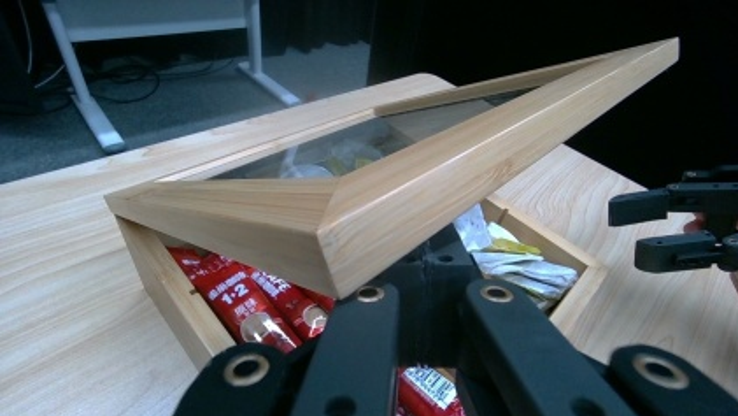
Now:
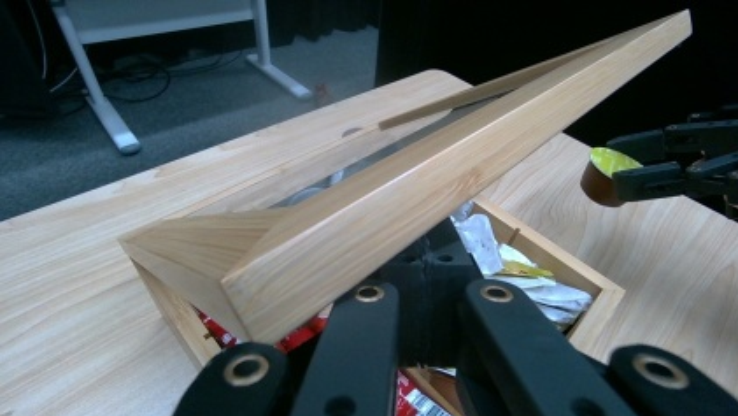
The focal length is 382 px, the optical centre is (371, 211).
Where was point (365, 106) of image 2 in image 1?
[357, 102]
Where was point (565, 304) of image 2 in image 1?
[551, 278]
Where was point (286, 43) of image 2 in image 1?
[278, 53]
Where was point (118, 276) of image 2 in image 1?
[100, 247]
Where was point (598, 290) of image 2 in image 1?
[584, 267]
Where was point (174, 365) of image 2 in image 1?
[154, 335]
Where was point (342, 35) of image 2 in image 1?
[334, 49]
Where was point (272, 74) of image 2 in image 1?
[263, 82]
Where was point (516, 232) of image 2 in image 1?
[504, 212]
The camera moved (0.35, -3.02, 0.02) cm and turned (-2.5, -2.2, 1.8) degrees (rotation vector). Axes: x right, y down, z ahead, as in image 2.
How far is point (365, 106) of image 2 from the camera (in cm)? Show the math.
Same point in image 1: (357, 102)
Lens distortion: small
With the camera's turn undone = (357, 102) rotated by (2.5, 2.2, -1.8) degrees = (368, 84)
Parallax in y = 84 - 106 = -22 px
Pixels from centre = 84 - 211 = -127 px
Depth = (focal length * move down - pixels from centre * move ahead) / parallax = (382 * (-3.02) - (-127) * 0.02) / (-22) = (-1153.64 - (-2.54)) / (-22) = -1151.1 / (-22) = 52.3 cm
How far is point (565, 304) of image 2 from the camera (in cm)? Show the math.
Same point in image 1: (551, 278)
Lens distortion: small
With the camera's turn undone = (551, 278) rotated by (2.5, 2.2, -1.8) degrees = (570, 256)
Parallax in y = 256 - 304 = -48 px
Pixels from centre = 256 - 211 = 45 px
Depth = (focal length * move down - pixels from centre * move ahead) / parallax = (382 * (-3.02) - 45 * 0.02) / (-48) = (-1153.64 - 0.9) / (-48) = -1154.54 / (-48) = 24.1 cm
